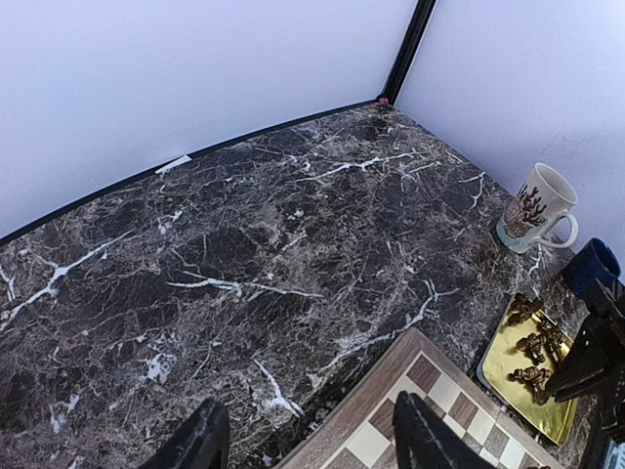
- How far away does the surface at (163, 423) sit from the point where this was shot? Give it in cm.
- Approx. 24.5 cm
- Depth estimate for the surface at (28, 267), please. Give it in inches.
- Approx. 11.7 in
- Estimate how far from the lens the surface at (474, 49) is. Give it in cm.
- Approx. 61.1 cm
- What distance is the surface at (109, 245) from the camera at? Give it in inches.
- Approx. 13.6 in
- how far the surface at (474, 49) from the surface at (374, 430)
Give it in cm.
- Approx. 76.2 cm
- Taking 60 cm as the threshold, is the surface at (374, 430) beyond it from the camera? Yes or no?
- No
